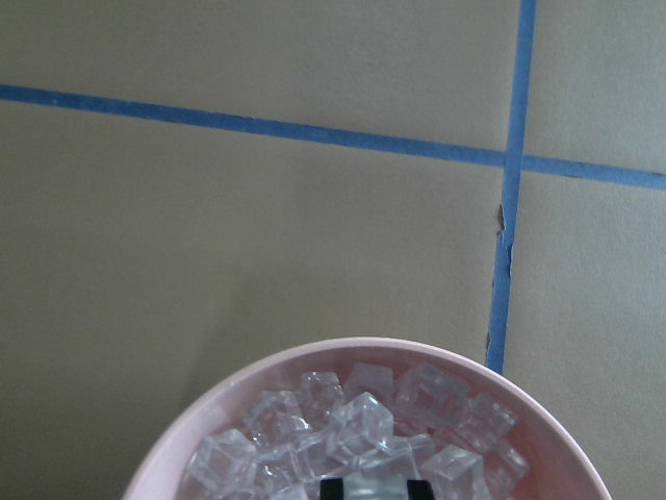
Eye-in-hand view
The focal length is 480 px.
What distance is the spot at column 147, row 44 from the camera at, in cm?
Somewhere near 31.1 cm.
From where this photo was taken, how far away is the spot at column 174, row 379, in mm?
About 283 mm.
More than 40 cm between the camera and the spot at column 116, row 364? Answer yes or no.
no
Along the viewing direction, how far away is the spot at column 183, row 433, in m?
Maybe 0.192 m.
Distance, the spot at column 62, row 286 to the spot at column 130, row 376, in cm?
6.9 cm
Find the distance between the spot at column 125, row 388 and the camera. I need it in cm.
28.3 cm.
